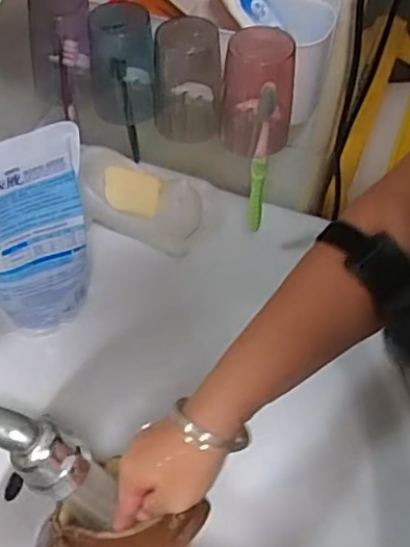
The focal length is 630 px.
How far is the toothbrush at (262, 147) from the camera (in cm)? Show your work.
Edge pixels: (270, 82), (250, 229)
Physical span across the line of sight ≈ 14.1 cm
Span in the image = √((270 − 250)² + (229 − 82)²) = 148 px
Depth = focal length × physical span ÷ span in the image = 630 × 14.1 ÷ 148 = 60.0 cm
